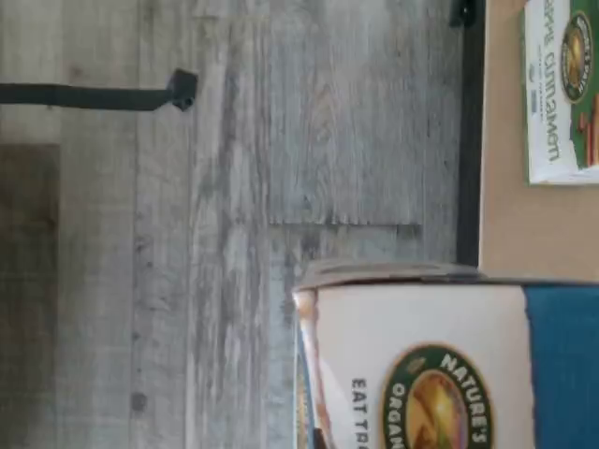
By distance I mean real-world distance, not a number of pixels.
1. How far is point (x=465, y=189) to point (x=94, y=366)?
about 348 mm
2. how much behind point (x=531, y=209) is point (x=197, y=36)
about 92 mm
3. How far does the camera sit from point (x=94, y=366)?
about 491 mm
4. Please tell me the depth of point (x=111, y=336) as seen from the camera.
about 491 mm
5. Let me know whether point (x=404, y=111) is farther from the camera than 400 mm.
yes
6. depth of point (x=284, y=395)
about 483 mm
7. how about point (x=465, y=189), is it farther than 300 mm from the camera
yes
8. Please give distance of point (x=531, y=209) from point (x=404, y=111).
about 144 mm
